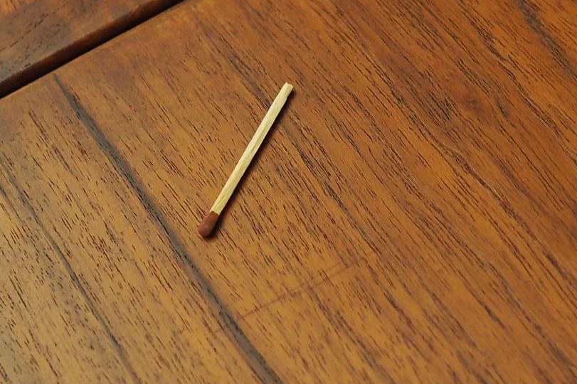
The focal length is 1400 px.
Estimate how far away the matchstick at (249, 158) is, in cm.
33.3
